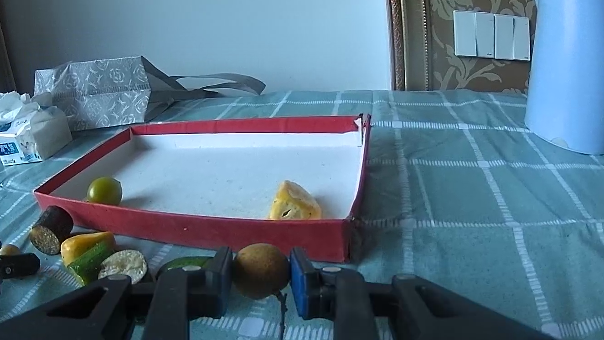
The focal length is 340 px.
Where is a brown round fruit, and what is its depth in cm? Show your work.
Pixel: (260, 268)
Endpoints: (260, 243), (260, 298)
Size in the image = 298 - 243 = 55 px
True size ~ 2.1 cm
Distance = focal length * true size / size in the image = 340 * 2.1 / 55 = 13.0 cm
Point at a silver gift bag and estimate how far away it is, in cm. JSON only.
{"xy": [98, 93], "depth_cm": 56.6}
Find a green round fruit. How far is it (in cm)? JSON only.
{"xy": [106, 190], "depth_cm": 29.9}
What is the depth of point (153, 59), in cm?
84.3
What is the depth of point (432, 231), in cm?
22.6
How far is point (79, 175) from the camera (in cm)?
36.7
